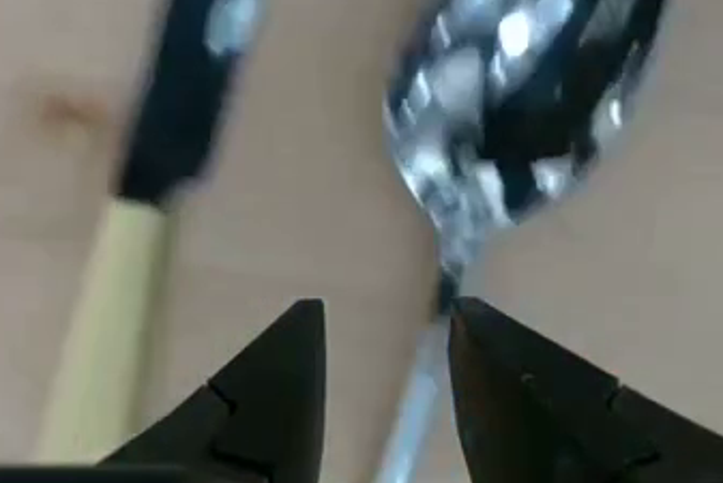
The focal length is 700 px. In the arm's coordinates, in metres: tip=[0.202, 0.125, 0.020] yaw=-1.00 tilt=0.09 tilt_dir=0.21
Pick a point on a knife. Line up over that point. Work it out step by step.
Knife: pixel (189, 52)
Going straight down, the gripper lands at: (362, 250)
Error right in the picture ≈ -0.033 m
Error up in the picture ≈ 0.039 m
Picture right, in the arm's axes = (cos(yaw), sin(yaw)) = (cos(-1.00), sin(-1.00)) = (0.540, -0.841)
Picture up, in the arm's axes = (-sin(yaw), cos(yaw)) = (0.841, 0.540)
Move = error right · picture right + error up · picture up = -0.033 · (0.540, -0.841) + 0.039 · (0.841, 0.540) = (0.015, 0.049) m
Target = tip + move = (0.202, 0.125) + (0.015, 0.049) = (0.217, 0.174) m
Distance to move = √(0.015² + 0.049²) = 0.051 m
Already lined up (within 0.02 m)? 0.051 ≥ 0.02, so no
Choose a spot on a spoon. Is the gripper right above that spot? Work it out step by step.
Spoon: pixel (539, 9)
Going straight down, the gripper lands at: (362, 250)
Error right in the picture ≈ 0.029 m
Error up in the picture ≈ 0.048 m
Picture right, in the arm's axes = (cos(yaw), sin(yaw)) = (cos(-1.00), sin(-1.00)) = (0.540, -0.841)
Picture up, in the arm's axes = (-sin(yaw), cos(yaw)) = (0.841, 0.540)
Move = error right · picture right + error up · picture up = 0.029 · (0.540, -0.841) + 0.048 · (0.841, 0.540) = (0.056, 0.002) m
Target = tip + move = (0.202, 0.125) + (0.056, 0.002) = (0.258, 0.127) m
Distance to move = √(0.056² + 0.002²) = 0.056 m
Lined up (within 0.02 m)? 0.056 ≥ 0.02, so no
